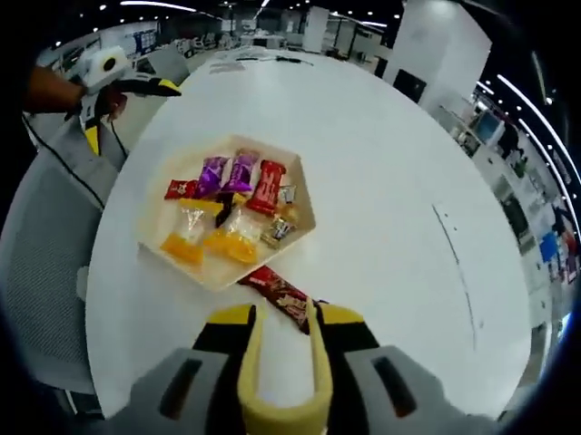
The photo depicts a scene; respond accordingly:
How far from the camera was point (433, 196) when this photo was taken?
0.305m

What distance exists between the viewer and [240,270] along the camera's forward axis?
176 mm

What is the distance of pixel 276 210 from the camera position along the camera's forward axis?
0.218 metres

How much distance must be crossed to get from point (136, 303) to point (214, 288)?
0.111m

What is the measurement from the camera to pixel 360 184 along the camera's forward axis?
0.925ft

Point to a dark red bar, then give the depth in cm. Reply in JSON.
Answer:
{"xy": [280, 292], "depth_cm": 16.9}

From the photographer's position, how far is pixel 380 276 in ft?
0.669

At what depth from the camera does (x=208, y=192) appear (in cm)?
21.2

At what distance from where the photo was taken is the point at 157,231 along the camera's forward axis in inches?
7.59

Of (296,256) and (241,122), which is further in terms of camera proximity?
(241,122)

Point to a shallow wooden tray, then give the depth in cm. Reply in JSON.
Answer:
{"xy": [304, 210], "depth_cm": 21.0}

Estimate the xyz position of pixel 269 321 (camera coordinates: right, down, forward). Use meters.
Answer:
(-0.017, 0.096, 0.166)

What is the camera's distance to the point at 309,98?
45.0 centimetres

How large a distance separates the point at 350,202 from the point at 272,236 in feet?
0.420

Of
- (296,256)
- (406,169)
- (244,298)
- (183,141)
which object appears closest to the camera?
(244,298)

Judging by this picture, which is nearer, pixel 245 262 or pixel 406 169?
pixel 245 262

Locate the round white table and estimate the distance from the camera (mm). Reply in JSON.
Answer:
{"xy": [399, 181], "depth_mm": 306}

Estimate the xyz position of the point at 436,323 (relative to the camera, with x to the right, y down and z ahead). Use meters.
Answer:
(0.204, 0.138, 0.172)

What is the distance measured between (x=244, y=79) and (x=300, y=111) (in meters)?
0.308

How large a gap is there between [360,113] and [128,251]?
1.970ft

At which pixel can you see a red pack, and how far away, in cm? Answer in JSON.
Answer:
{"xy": [267, 186], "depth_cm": 22.4}
